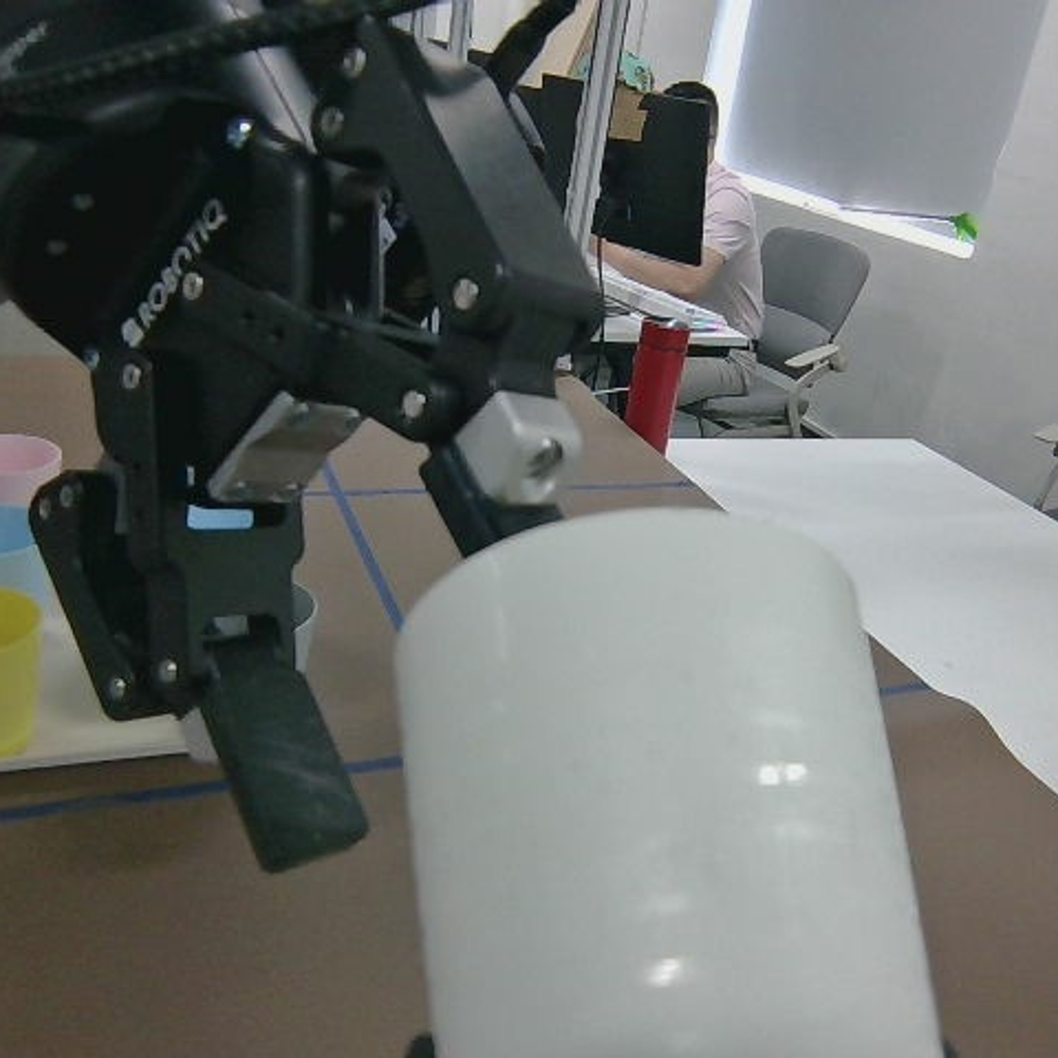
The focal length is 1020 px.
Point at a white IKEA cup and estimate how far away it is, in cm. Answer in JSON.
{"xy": [662, 858], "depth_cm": 10.7}
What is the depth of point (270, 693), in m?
0.214
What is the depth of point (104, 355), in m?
0.217
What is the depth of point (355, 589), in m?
0.827
